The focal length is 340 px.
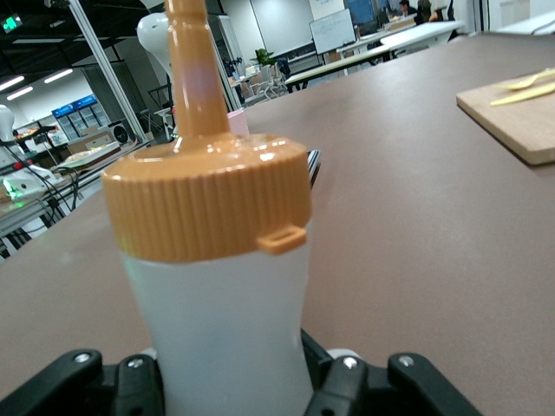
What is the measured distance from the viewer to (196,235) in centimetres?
8.6

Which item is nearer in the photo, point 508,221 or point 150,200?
point 150,200

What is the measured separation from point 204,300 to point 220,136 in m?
0.047

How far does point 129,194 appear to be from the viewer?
0.086 meters

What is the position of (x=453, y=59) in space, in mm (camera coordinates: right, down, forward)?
(541, -466, 1032)

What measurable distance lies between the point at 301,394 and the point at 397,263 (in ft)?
0.655

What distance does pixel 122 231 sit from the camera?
0.092m

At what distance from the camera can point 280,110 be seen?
123.8cm

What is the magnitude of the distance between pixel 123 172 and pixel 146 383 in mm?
63

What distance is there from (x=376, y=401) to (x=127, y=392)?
7.4cm

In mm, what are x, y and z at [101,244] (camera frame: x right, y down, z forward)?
(-291, 58, 546)

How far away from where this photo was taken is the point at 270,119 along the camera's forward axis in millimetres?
1120

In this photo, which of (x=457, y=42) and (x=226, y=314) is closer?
(x=226, y=314)

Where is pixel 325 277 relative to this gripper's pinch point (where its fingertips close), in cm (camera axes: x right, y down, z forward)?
(5.0, -0.2, 12.1)

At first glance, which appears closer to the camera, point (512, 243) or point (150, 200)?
point (150, 200)

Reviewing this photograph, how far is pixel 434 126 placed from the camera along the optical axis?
0.540m

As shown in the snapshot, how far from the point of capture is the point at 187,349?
0.323ft

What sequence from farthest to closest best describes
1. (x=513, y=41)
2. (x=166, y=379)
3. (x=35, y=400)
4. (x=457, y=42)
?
1. (x=457, y=42)
2. (x=513, y=41)
3. (x=166, y=379)
4. (x=35, y=400)

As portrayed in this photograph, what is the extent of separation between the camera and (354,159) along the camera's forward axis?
0.519 metres

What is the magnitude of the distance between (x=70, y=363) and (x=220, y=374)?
4.4 centimetres

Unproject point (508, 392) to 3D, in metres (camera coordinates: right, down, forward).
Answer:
(0.110, 0.088, 0.160)

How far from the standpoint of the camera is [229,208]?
0.282 ft

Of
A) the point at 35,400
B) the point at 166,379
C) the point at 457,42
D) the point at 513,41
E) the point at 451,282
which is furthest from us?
the point at 457,42

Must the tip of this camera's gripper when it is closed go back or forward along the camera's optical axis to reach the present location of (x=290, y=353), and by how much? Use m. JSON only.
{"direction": "back", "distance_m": 0.055}

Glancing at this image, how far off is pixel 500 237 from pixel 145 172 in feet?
0.883

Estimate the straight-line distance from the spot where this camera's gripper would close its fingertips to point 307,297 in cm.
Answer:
11.2

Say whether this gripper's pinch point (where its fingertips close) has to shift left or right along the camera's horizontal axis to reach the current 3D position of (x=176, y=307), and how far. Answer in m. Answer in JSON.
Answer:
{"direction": "left", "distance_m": 0.018}
